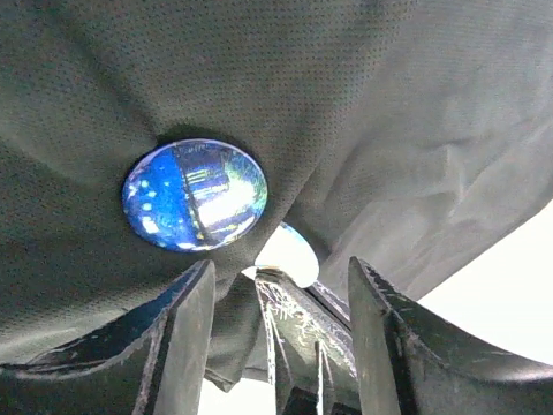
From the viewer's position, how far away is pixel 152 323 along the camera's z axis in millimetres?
89

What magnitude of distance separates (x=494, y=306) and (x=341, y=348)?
51.1cm

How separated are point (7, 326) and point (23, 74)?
8.8 cm

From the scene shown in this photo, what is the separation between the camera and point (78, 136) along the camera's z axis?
0.352 feet

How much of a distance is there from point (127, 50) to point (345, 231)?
6.66 inches

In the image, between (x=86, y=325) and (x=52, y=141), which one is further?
(x=86, y=325)

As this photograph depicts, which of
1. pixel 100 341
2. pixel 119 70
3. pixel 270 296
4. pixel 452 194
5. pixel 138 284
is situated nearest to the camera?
pixel 100 341

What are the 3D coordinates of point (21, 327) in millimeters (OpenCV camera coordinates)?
(-81, 38, 144)

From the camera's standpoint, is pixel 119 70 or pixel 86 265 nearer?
pixel 119 70

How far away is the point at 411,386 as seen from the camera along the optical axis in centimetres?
7.1

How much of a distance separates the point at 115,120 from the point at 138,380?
0.065 m

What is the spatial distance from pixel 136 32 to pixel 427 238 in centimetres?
28.7

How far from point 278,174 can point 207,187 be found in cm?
3.7

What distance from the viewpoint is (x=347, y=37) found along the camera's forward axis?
0.438 ft

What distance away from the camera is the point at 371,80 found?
0.514ft

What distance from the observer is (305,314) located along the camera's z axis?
6.94 inches

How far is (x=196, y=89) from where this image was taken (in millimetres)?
118

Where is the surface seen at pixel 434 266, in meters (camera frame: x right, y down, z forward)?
(0.151, 0.057, 0.427)

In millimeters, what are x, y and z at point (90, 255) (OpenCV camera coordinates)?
(-58, 15, 142)

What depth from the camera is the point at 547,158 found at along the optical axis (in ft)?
1.164

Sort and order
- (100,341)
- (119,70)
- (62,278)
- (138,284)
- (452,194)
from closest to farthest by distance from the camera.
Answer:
1. (100,341)
2. (119,70)
3. (62,278)
4. (138,284)
5. (452,194)

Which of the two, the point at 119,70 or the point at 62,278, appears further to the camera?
the point at 62,278

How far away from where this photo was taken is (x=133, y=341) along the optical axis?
0.261 feet
